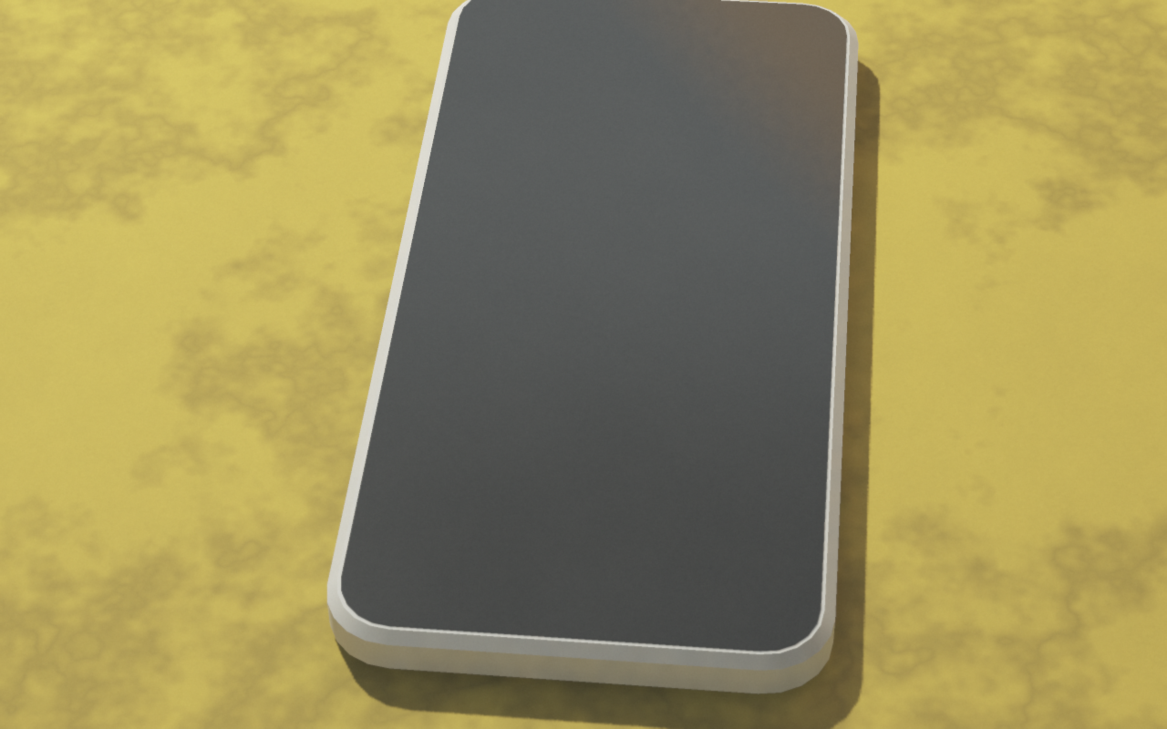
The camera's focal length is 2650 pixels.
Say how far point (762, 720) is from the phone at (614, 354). around 2.5 inches
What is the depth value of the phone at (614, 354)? around 15.3 inches
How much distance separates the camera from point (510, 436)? around 14.8 inches
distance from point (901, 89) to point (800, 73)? around 0.8 inches
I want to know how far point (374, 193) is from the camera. around 16.8 inches
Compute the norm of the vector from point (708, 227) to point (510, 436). around 2.1 inches
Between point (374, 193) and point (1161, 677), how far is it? around 5.9 inches
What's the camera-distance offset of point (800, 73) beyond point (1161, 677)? around 3.1 inches
